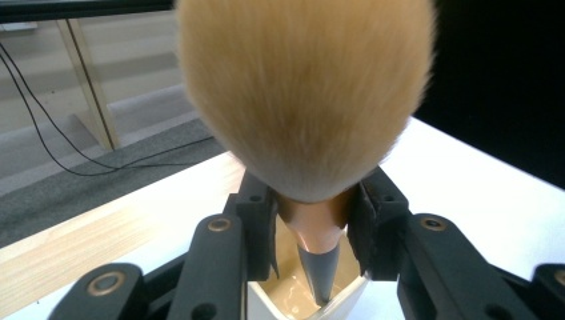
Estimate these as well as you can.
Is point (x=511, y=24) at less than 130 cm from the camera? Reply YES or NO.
YES.

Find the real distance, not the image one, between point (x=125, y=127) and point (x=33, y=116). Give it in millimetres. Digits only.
395

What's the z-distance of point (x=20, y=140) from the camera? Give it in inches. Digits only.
44.6

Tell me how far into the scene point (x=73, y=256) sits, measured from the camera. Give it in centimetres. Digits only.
30.1

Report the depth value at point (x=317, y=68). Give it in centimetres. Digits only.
4.8

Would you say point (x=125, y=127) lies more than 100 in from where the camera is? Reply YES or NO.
NO.

